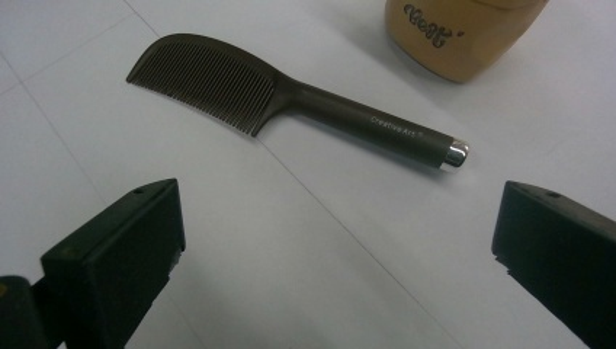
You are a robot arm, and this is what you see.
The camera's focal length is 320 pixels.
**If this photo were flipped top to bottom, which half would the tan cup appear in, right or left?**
Right

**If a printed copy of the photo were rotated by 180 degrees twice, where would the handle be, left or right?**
Right

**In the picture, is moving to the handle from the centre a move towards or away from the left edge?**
Away from

